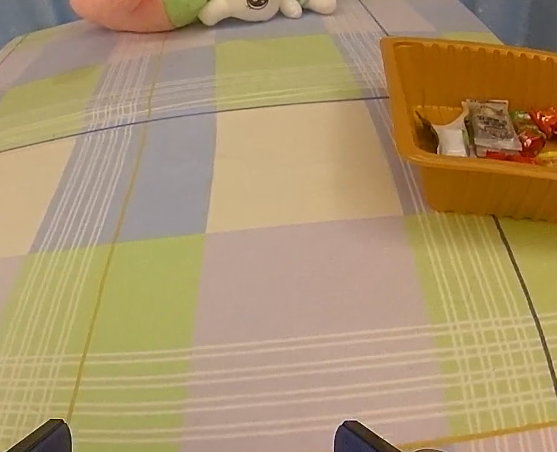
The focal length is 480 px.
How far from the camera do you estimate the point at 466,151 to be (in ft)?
1.212

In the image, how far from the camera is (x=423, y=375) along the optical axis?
0.260 m

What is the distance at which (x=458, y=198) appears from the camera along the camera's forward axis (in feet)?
1.097

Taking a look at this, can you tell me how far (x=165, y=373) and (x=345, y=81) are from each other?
1.186 feet

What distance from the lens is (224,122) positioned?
464mm

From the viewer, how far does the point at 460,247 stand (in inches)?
12.94

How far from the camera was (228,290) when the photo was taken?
0.316m

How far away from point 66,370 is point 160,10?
509 mm

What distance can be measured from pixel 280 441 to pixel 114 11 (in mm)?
612

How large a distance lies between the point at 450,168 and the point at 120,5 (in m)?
0.498

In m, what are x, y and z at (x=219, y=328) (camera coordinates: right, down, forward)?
(-0.036, 0.063, 0.294)

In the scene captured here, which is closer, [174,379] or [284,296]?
[174,379]

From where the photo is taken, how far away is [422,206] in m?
0.361

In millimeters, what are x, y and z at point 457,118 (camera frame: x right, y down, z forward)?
(173, -107, 446)

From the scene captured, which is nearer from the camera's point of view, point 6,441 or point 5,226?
point 6,441

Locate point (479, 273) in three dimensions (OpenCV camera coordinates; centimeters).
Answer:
(13.5, 2.7, 31.0)

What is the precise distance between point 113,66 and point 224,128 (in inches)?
9.65

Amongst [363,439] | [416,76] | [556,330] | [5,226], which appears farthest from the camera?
[416,76]

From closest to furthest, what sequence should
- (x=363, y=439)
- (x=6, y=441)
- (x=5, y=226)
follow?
(x=363, y=439)
(x=6, y=441)
(x=5, y=226)

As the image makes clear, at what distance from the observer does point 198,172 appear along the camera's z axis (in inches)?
16.17

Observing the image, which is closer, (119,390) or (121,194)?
(119,390)

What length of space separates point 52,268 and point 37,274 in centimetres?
1.3

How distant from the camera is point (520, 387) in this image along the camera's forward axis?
0.815 ft
